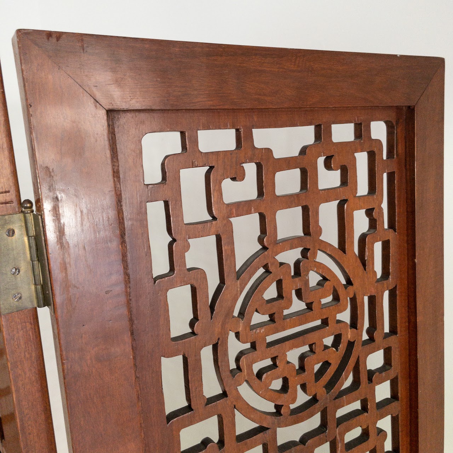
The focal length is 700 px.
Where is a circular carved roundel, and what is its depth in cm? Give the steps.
Position in the image: (291, 334)
Edge pixels: (263, 425), (321, 240)
Size in pixels = sqrt((321 - 263)^2 + (425 - 240)^2) = 194 px
Actual size ≈ 17.0 cm
Depth = focal length * actual size / size in pixels = 700 * 17.0 / 194 = 61.3 cm
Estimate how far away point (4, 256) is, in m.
0.48
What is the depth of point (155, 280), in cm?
53.3
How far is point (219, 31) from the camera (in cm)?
85.3
